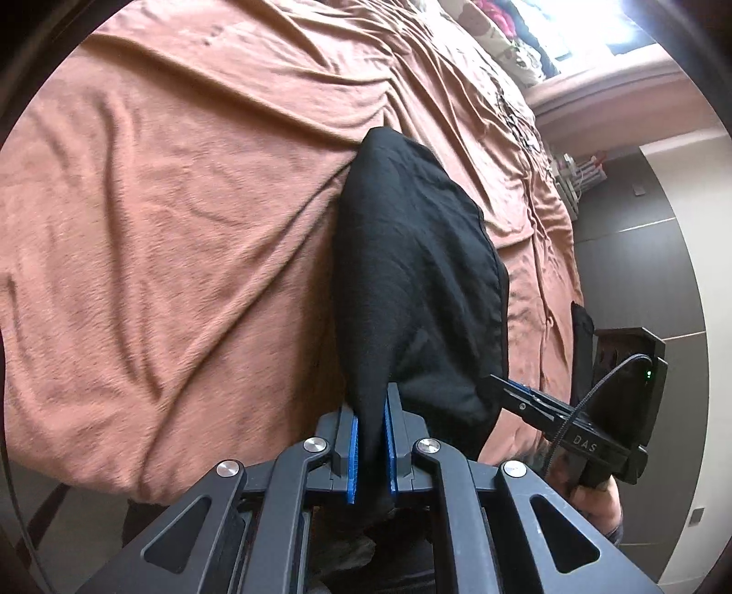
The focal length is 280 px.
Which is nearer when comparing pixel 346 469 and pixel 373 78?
pixel 346 469

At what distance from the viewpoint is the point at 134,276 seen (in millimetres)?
103

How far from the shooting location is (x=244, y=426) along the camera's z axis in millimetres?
127

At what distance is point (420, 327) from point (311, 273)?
0.07 meters

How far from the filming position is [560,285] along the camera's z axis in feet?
1.82

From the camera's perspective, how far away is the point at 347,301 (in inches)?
4.81

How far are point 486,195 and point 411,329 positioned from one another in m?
0.32

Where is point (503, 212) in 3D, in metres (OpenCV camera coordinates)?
(0.223, -0.170, 0.396)

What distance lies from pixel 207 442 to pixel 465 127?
550 mm

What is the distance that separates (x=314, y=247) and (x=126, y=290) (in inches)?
4.55

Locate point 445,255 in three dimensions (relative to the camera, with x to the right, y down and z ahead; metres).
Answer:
(0.047, -0.037, 0.162)

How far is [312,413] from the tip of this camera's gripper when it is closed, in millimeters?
43

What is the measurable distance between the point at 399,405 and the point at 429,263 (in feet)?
0.26

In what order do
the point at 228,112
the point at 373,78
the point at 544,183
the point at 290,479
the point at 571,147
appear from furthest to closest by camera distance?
1. the point at 571,147
2. the point at 544,183
3. the point at 373,78
4. the point at 228,112
5. the point at 290,479

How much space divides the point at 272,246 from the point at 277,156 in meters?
0.07

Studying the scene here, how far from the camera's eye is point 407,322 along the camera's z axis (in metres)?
0.13

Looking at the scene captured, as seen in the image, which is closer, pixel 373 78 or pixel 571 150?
pixel 373 78

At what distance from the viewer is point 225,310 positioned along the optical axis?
13.2cm

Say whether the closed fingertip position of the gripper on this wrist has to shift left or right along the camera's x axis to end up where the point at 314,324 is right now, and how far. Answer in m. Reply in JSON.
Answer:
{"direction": "left", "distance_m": 0.031}

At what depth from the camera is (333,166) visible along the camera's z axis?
192 mm

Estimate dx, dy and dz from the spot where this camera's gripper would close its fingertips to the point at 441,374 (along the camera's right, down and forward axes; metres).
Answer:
(0.038, -0.005, 0.008)

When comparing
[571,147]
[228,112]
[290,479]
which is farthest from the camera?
[571,147]

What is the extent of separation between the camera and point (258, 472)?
66 mm

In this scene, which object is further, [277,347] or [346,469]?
[277,347]

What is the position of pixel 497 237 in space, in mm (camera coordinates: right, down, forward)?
(178, -108, 344)

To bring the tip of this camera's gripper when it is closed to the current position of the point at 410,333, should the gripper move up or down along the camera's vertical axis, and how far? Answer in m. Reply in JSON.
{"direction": "up", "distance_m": 0.027}

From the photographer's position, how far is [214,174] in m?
0.14
